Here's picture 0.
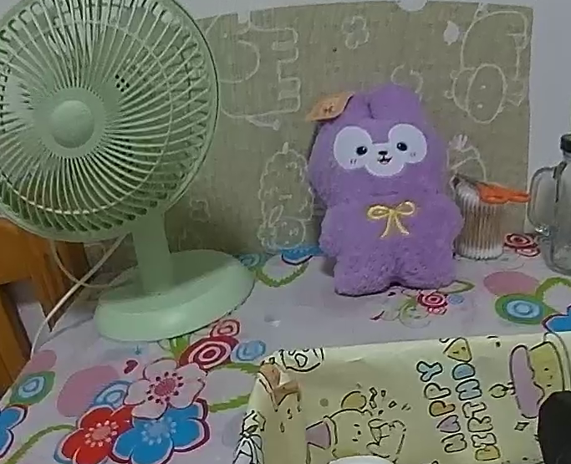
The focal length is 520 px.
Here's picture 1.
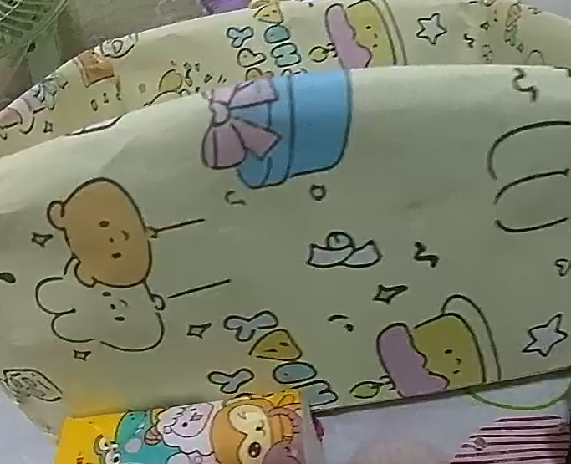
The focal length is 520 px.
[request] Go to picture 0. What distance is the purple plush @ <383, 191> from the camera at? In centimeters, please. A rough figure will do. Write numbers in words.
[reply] Forty-seven centimetres.
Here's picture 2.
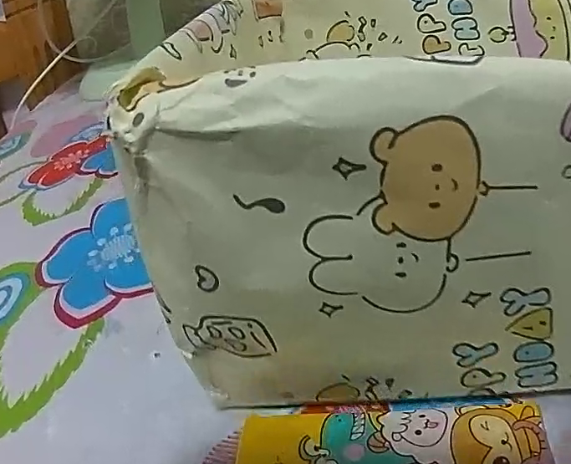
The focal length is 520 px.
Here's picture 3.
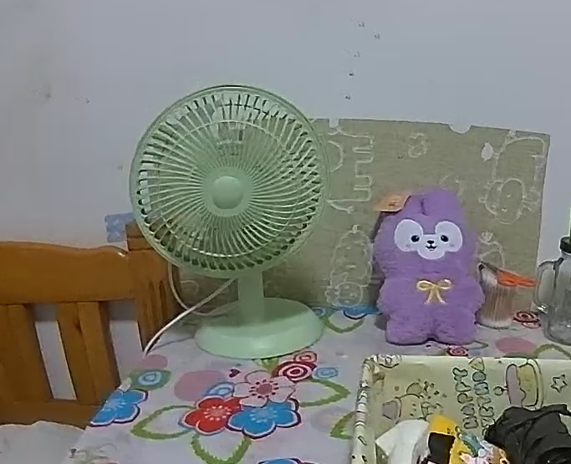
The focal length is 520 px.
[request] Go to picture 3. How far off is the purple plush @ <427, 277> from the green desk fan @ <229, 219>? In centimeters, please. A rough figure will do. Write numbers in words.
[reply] Twenty-six centimetres.
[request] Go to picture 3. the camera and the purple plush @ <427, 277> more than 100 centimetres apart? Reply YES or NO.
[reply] NO.
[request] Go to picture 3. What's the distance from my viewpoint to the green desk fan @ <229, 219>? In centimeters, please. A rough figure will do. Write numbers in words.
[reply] Fifty-four centimetres.
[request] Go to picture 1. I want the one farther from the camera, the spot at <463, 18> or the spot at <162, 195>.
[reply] The spot at <463, 18>.
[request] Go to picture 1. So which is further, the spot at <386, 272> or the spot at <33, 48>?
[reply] The spot at <33, 48>.
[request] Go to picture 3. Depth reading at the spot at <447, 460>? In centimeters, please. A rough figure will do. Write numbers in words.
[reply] Twenty-nine centimetres.
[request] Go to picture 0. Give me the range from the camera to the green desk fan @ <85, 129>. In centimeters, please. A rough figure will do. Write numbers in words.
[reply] Thirty-five centimetres.
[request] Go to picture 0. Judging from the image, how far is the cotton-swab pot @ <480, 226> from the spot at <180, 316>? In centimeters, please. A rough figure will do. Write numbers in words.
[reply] Thirty-one centimetres.
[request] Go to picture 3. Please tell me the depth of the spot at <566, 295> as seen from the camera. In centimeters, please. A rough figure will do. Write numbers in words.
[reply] Sixty centimetres.
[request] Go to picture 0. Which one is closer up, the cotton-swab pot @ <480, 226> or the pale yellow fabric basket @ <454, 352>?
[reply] The pale yellow fabric basket.
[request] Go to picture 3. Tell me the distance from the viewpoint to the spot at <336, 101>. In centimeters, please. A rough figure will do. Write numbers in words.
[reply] Seventy-two centimetres.
